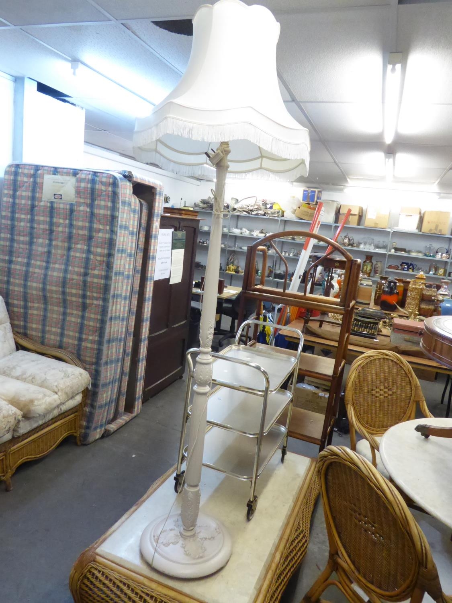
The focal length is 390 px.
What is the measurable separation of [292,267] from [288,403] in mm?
5899

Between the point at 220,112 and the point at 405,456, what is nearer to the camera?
the point at 220,112

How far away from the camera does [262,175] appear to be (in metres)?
1.39

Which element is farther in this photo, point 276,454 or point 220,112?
point 276,454

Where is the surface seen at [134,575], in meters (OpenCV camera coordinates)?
(-0.30, 0.91, 1.29)

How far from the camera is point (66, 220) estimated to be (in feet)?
8.07

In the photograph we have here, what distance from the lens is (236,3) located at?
978mm

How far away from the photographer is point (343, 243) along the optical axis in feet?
22.9

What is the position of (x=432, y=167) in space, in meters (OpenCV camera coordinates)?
(2.38, -1.54, 4.50)

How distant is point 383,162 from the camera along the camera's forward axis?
14.9 ft

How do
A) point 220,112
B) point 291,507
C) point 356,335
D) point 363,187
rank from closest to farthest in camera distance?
point 220,112, point 291,507, point 356,335, point 363,187

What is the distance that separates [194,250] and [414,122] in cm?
199

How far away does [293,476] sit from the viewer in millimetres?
1961

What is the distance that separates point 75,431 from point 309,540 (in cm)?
151

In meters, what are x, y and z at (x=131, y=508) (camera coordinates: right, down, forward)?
(-0.38, 0.84, 1.58)

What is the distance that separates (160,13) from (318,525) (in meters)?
2.65

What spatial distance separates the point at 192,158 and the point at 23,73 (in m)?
2.35

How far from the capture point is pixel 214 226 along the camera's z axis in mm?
1188

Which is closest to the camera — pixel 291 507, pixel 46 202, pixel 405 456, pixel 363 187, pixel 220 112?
pixel 220 112

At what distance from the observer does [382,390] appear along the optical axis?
2082 mm

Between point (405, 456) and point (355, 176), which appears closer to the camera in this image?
point (405, 456)

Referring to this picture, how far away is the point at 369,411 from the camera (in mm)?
2096

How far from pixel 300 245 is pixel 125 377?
543cm
